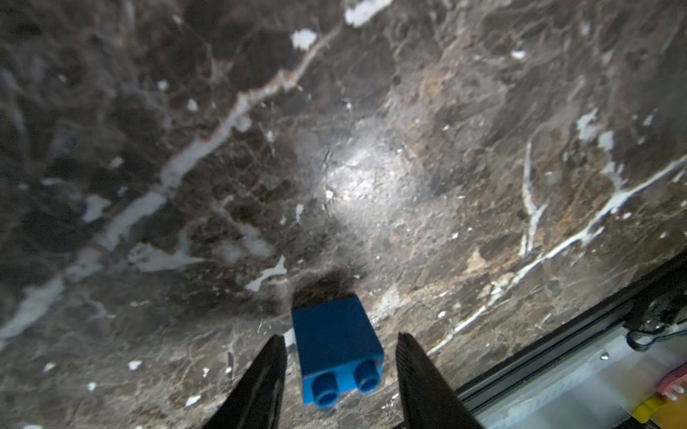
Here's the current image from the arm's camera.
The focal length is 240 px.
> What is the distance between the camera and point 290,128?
approximately 76 mm
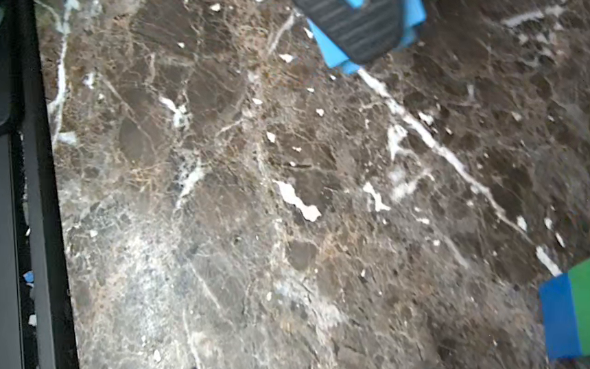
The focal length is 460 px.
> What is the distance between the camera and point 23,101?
approximately 322 mm
